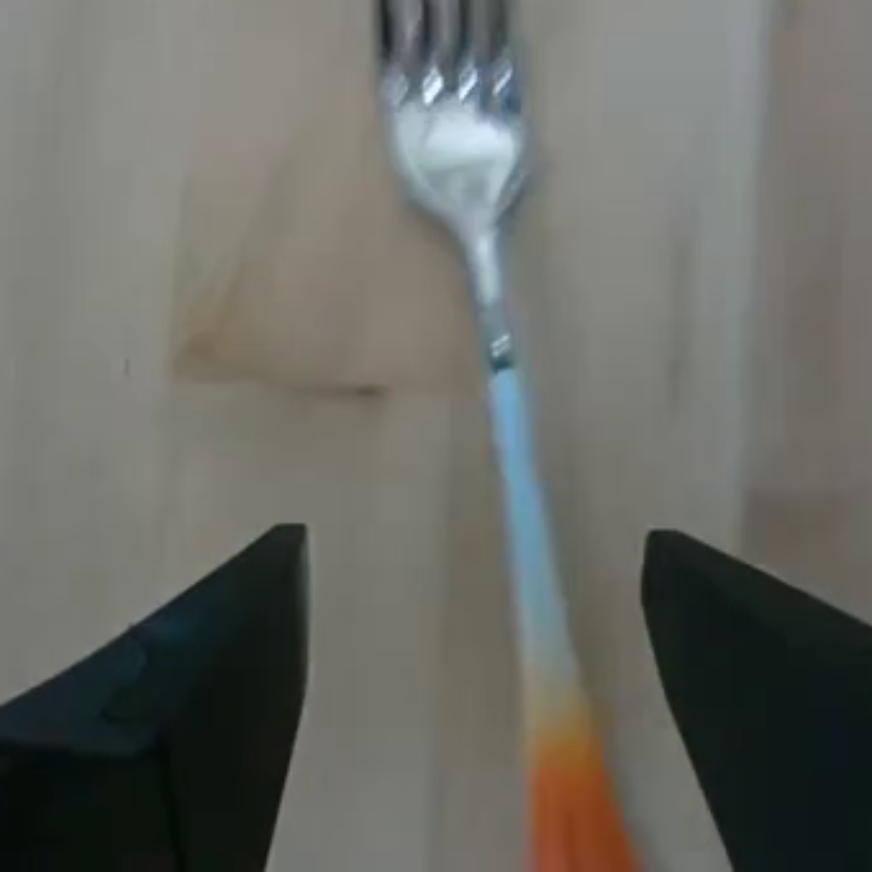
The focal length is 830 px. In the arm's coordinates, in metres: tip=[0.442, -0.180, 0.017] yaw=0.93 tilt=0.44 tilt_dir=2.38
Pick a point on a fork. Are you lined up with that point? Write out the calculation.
Fork: at (452, 88)
Spot straight below the gripper: (464, 552)
Gap right in the picture ≈ -0.002 m
Gap up in the picture ≈ 0.072 m
Picture right, in the arm's axes = (cos(yaw), sin(yaw)) = (cos(0.93), sin(0.93)) = (0.598, 0.802)
Picture up, in the arm's axes = (-sin(yaw), cos(yaw)) = (-0.802, 0.598)
Move = gap right × picture right + gap up × picture up = -0.002 × (0.598, 0.802) + 0.072 × (-0.802, 0.598) = (-0.059, 0.041) m
Goal = tip + move = (0.442, -0.180) + (-0.059, 0.041) = (0.383, -0.139) m
Length of the move = √((-0.059)² + 0.041²) = 0.072 m
Lined up (within 0.02 m)? 0.072 ≥ 0.02, so no
